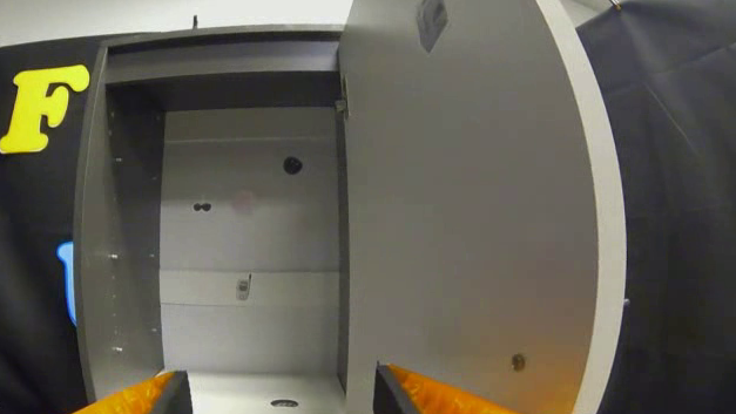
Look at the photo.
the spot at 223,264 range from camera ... 28 in
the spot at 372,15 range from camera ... 12 in
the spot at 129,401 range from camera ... 4 in
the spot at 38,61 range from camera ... 26 in
